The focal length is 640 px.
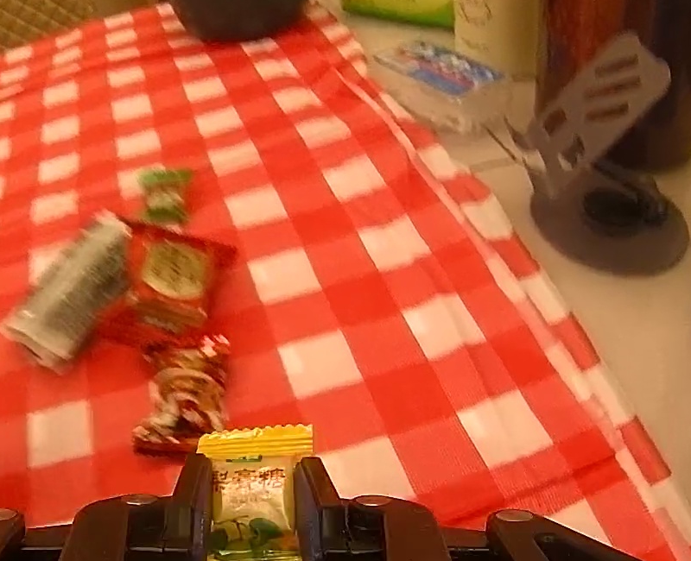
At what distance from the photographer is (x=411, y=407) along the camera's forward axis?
9.68 inches

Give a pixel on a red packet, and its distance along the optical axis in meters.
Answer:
(171, 274), 0.270 meters

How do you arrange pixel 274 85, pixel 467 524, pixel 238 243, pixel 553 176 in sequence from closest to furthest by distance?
1. pixel 467 524
2. pixel 553 176
3. pixel 238 243
4. pixel 274 85

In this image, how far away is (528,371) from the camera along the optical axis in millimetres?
254

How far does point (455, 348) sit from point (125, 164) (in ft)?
0.790

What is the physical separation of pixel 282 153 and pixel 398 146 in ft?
0.226

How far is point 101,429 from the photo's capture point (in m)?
0.243

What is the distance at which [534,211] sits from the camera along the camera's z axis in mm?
334

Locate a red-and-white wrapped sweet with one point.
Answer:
(186, 399)

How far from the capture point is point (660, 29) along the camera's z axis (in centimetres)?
30.5

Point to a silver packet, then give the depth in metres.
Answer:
(72, 291), 0.275 metres

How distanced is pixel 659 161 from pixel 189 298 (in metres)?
0.283

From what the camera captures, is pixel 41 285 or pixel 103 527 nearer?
pixel 103 527

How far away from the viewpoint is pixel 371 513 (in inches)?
3.72

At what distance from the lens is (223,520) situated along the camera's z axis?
0.122 metres

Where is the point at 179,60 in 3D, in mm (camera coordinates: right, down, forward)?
(-134, -185, 504)

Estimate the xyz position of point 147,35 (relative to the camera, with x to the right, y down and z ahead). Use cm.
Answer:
(-18.1, -23.5, 56.1)

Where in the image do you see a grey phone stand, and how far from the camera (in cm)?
[599,135], 27.6 cm

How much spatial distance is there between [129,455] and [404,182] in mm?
199

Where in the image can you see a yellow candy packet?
(254, 498)

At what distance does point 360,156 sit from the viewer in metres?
0.364

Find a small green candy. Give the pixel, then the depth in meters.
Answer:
[166, 192], 0.345 meters

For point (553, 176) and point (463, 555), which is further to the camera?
point (553, 176)
